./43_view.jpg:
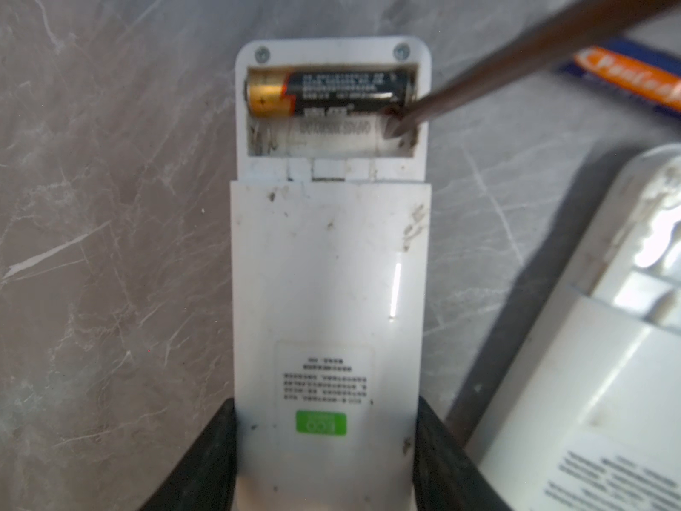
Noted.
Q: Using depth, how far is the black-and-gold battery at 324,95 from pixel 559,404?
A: A straight line from the black-and-gold battery at 324,95 to pixel 559,404 would be 9.4 cm long.
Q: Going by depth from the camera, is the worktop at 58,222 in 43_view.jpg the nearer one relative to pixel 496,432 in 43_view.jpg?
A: No.
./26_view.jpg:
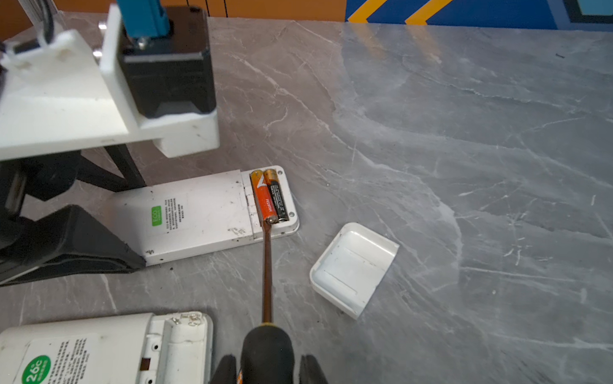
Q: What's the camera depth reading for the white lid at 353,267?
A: The white lid at 353,267 has a depth from the camera of 19.5 cm.
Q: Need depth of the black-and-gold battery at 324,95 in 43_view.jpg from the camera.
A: The depth at the black-and-gold battery at 324,95 in 43_view.jpg is 7.4 cm.
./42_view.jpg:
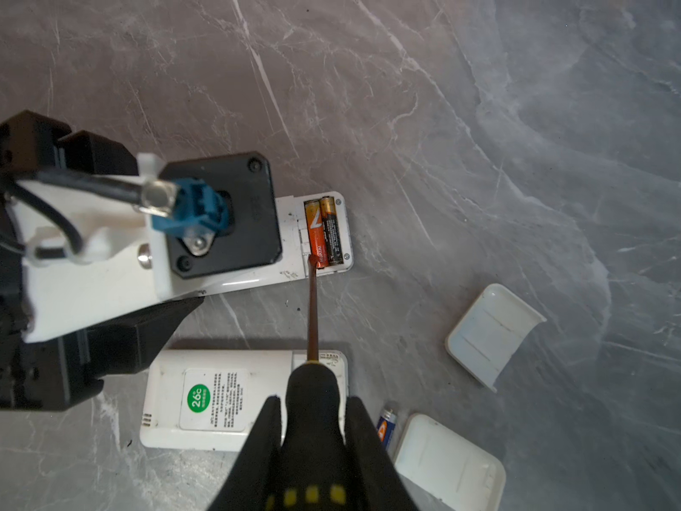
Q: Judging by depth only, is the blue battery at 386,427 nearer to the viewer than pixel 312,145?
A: Yes.
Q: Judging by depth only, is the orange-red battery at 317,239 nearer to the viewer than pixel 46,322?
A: No.
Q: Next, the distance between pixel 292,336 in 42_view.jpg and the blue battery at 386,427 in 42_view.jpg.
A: The straight-line distance between pixel 292,336 in 42_view.jpg and the blue battery at 386,427 in 42_view.jpg is 7.8 cm.
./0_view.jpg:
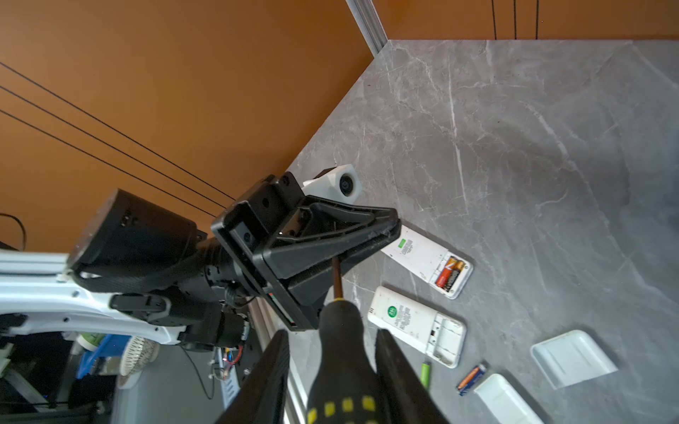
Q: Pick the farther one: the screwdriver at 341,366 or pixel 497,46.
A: Comparing the screwdriver at 341,366 with pixel 497,46, the object at greater depth is pixel 497,46.
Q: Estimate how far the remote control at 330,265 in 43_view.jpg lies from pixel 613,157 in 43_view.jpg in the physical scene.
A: The remote control at 330,265 in 43_view.jpg lies at a distance from pixel 613,157 in 43_view.jpg of about 7.5 cm.
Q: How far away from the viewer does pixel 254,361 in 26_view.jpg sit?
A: Pixel 254,361 in 26_view.jpg sits 7.8 cm from the camera.
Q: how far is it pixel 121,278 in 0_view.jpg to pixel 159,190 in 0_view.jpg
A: Measured point to point, pixel 121,278 in 0_view.jpg and pixel 159,190 in 0_view.jpg are 56.0 cm apart.
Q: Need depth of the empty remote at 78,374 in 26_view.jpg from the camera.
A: Relative to the camera, the empty remote at 78,374 in 26_view.jpg sits at a depth of 13.1 cm.
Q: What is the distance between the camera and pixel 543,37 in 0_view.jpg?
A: The z-distance from the camera to pixel 543,37 in 0_view.jpg is 42.1 cm.
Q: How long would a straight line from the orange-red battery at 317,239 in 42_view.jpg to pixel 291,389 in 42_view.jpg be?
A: A string stretched from the orange-red battery at 317,239 in 42_view.jpg to pixel 291,389 in 42_view.jpg would measure 11.9 cm.
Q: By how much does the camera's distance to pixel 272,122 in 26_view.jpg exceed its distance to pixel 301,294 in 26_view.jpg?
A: Taking pixel 301,294 in 26_view.jpg as the reference, pixel 272,122 in 26_view.jpg is farther away by 11.9 cm.
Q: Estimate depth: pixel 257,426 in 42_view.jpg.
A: In camera coordinates, pixel 257,426 in 42_view.jpg has a depth of 7.7 cm.
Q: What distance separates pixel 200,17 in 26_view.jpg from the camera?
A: The distance between the camera and pixel 200,17 in 26_view.jpg comes out to 10.4 cm.
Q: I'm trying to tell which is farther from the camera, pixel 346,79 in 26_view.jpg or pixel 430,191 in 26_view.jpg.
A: Between pixel 346,79 in 26_view.jpg and pixel 430,191 in 26_view.jpg, the greater distance from the camera belongs to pixel 346,79 in 26_view.jpg.
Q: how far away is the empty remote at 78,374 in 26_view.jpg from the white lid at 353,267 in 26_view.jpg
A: The distance from the white lid at 353,267 in 26_view.jpg to the empty remote at 78,374 in 26_view.jpg is 16.9 cm.
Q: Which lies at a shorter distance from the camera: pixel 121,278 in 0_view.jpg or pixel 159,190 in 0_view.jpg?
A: Of pixel 159,190 in 0_view.jpg and pixel 121,278 in 0_view.jpg, the one nearer the lens is pixel 121,278 in 0_view.jpg.
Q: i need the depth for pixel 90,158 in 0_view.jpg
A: The z-distance from the camera to pixel 90,158 in 0_view.jpg is 52.8 cm.
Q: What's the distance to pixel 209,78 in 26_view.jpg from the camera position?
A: Relative to the camera, pixel 209,78 in 26_view.jpg sits at a depth of 10.2 cm.
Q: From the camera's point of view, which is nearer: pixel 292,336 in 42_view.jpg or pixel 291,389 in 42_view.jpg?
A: Depth-wise, of pixel 292,336 in 42_view.jpg and pixel 291,389 in 42_view.jpg, the nearer is pixel 291,389 in 42_view.jpg.
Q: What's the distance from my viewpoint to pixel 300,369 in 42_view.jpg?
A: The picture puts pixel 300,369 in 42_view.jpg at a depth of 9.2 cm.
